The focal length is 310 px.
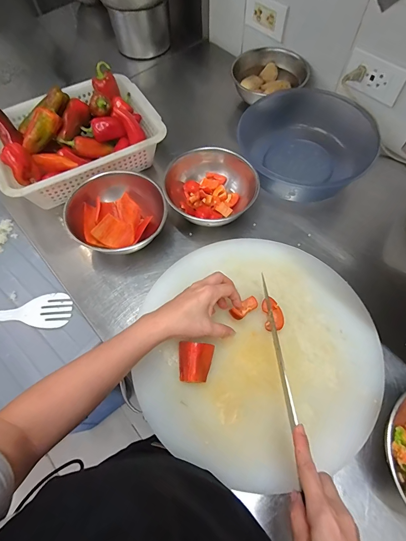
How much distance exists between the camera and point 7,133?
59.3cm

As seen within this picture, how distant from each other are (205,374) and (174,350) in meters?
0.062

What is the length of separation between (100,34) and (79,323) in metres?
0.968

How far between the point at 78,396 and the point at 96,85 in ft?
1.946

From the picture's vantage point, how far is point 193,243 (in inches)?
22.70

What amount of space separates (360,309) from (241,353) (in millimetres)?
208

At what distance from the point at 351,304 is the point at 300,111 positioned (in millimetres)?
441

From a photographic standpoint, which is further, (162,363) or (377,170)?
(377,170)

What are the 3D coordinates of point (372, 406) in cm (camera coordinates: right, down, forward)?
(23.5, 18.9, 42.6)

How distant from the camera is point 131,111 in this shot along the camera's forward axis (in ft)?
2.101

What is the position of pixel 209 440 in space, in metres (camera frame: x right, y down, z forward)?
(0.008, 0.227, 0.408)

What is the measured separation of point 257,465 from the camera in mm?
390

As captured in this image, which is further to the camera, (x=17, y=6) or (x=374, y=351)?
(x=17, y=6)

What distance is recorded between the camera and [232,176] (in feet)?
1.871

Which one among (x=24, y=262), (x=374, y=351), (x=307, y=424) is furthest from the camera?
(x=24, y=262)

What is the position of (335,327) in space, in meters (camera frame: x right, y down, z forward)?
(0.208, 0.090, 0.481)

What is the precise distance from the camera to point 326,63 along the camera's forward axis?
0.662 metres

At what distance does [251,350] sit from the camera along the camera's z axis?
466mm

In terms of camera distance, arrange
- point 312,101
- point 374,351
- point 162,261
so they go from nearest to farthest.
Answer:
1. point 374,351
2. point 162,261
3. point 312,101

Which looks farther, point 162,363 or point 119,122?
point 119,122

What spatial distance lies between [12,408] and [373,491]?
1.489 feet

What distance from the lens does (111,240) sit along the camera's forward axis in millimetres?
557

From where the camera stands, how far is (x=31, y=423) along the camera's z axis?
321 millimetres
